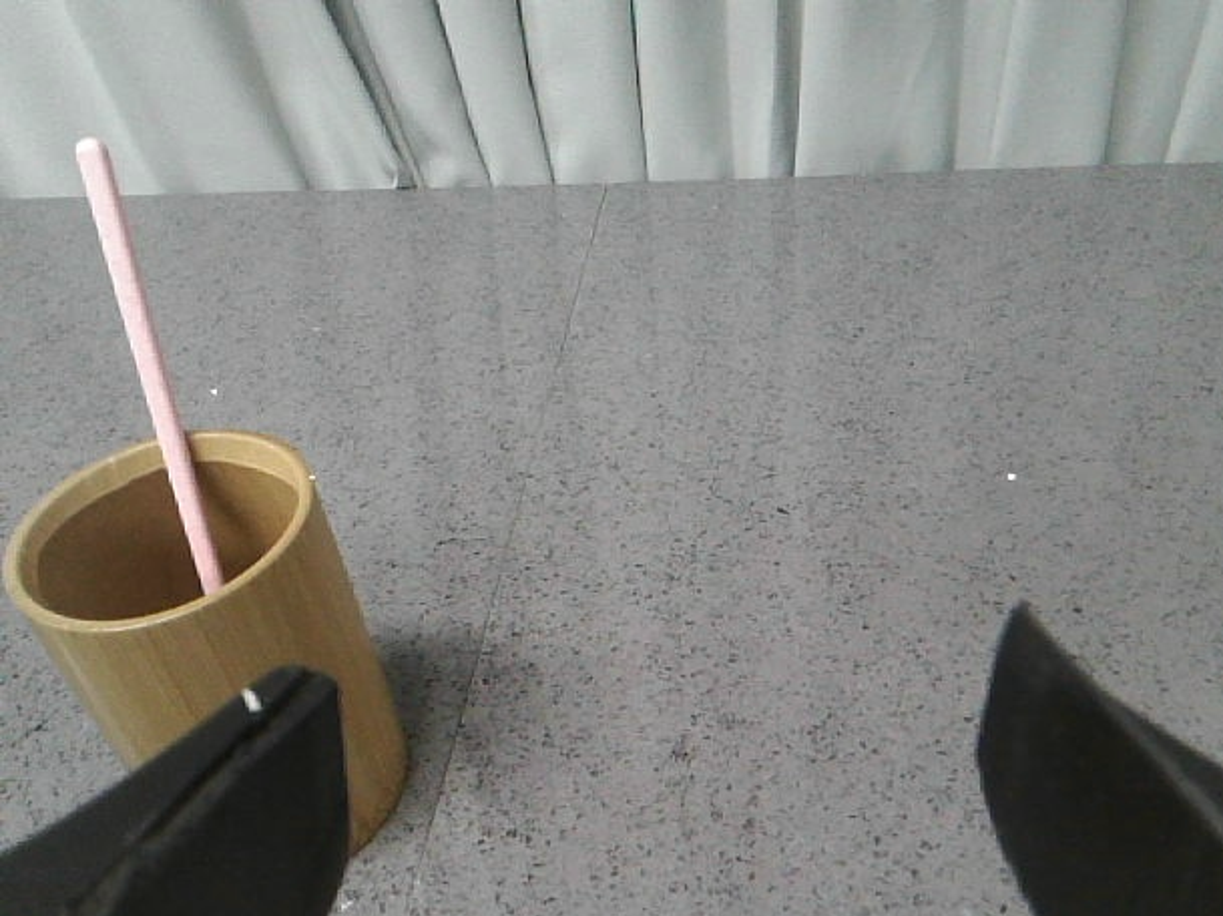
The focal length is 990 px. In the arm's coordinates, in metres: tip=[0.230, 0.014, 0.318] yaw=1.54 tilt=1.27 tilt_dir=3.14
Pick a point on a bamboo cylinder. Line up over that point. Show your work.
Bamboo cylinder: pixel (153, 653)
Spot straight below the gripper: below the picture
Gap right in the picture ≈ -0.136 m
Gap up in the picture ≈ 0.096 m
Picture right, in the arm's axes = (cos(yaw), sin(yaw)) = (cos(1.54), sin(1.54)) = (0.031, 1.000)
Picture up, in the arm's axes = (-sin(yaw), cos(yaw)) = (-1.000, 0.031)
Move = gap right * picture right + gap up * picture up = -0.136 * (0.031, 1.000) + 0.096 * (-1.000, 0.031) = (-0.100, -0.133) m
Target = tip + move = (0.230, 0.014) + (-0.100, -0.133) = (0.130, -0.119) m
Distance to move = sqrt((-0.100)^2 + (-0.133)^2) = 0.166 m
Lined up before the move (within 0.02 m)? 0.166 >= 0.02, so no
